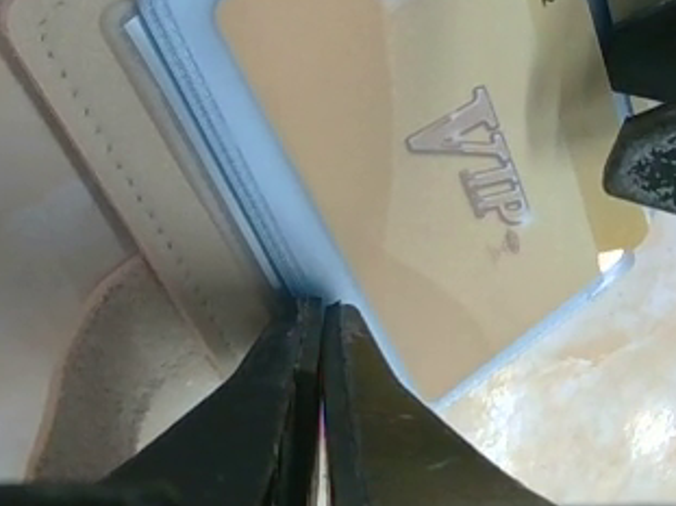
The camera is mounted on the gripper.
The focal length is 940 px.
[request] Between pixel (583, 127) and pixel (661, 318), which is further from where the shot was taken?
[reply] Pixel (661, 318).
[request] Camera-wise, pixel (42, 435) or pixel (601, 200), which is closer?
[reply] Pixel (42, 435).
[request] I'm checking: pixel (294, 461) further than 5 cm from the camera?
[reply] Yes.
[request] What's the depth to pixel (524, 100)?
[reply] 15.4 cm.
[request] For the log: distance between pixel (42, 435) and pixel (127, 300)?
[reply] 2.4 cm.
[request] Any idea how far pixel (294, 461) is from pixel (583, 127)?
[reply] 10.0 cm.
[request] How far into the scene is pixel (127, 300), counting from the camera?
[reply] 13.6 cm.
[request] I'd like to know the distance between pixel (524, 100) and pixel (661, 318).
[reply] 8.3 cm.
